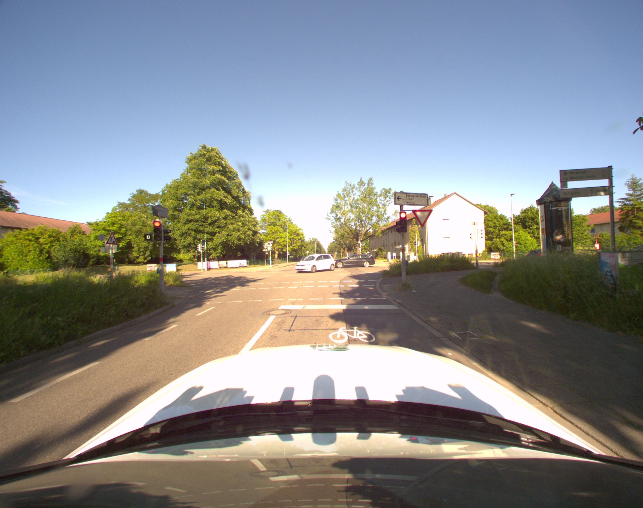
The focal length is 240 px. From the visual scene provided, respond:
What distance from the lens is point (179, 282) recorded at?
1422 cm

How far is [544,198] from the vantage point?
1576cm

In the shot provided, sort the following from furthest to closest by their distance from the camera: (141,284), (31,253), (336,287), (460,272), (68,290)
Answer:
(31,253), (460,272), (336,287), (141,284), (68,290)

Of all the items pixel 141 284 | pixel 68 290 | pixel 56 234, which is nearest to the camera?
pixel 68 290

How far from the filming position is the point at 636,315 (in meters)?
4.04

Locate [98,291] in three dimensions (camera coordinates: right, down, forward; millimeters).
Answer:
(-5689, 948, 6011)

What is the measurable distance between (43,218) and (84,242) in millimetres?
22861

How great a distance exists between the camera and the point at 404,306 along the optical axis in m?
6.82

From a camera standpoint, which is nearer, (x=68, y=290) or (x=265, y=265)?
(x=68, y=290)

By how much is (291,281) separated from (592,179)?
11846 mm

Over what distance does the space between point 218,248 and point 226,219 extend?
388 cm

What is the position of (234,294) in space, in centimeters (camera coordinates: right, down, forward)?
(-371, 169, 977)

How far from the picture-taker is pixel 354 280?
537 inches

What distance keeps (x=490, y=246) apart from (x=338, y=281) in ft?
112

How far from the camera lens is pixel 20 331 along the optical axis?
155 inches

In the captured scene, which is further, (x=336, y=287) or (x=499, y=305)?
(x=336, y=287)

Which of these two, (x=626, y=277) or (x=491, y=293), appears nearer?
(x=626, y=277)

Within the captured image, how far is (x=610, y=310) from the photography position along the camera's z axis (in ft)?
14.2

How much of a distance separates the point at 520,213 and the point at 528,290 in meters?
36.6

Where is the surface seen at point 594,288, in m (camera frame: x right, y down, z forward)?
(5.35, 0.71, 4.79)

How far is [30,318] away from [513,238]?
43.3m

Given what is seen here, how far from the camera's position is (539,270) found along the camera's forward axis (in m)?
6.12

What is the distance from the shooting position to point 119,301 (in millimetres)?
6099
